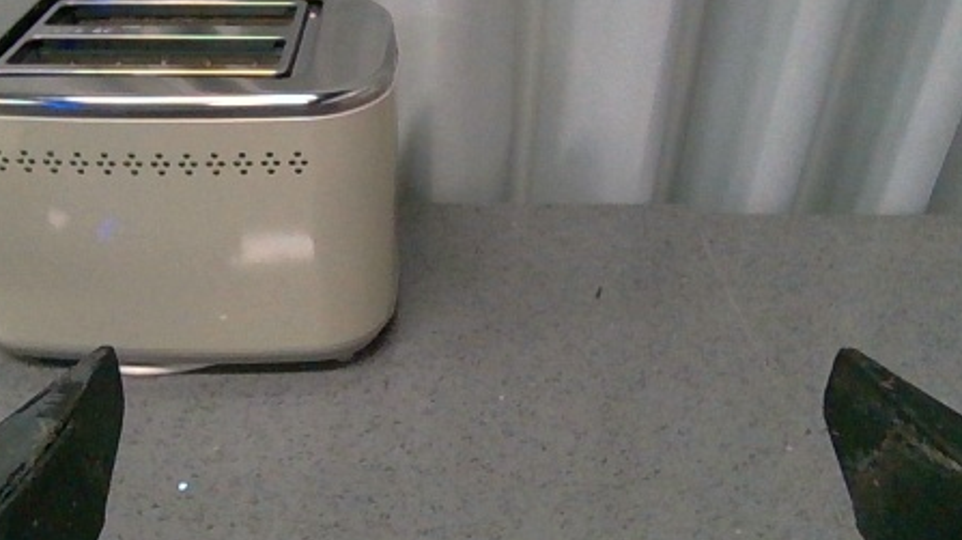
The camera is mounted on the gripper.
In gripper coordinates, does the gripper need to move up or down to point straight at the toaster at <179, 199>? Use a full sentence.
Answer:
In the end effector's frame, the vertical direction toward the toaster at <179, 199> is down.
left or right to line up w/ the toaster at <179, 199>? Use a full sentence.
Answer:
To reach the toaster at <179, 199>, the hand has to go left.
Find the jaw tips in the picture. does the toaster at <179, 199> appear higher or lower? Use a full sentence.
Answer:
The toaster at <179, 199> is higher in the picture.
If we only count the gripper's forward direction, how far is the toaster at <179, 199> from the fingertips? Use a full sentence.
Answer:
Along the tool axis, the toaster at <179, 199> sits beyond the tool tip by 29.0 cm.
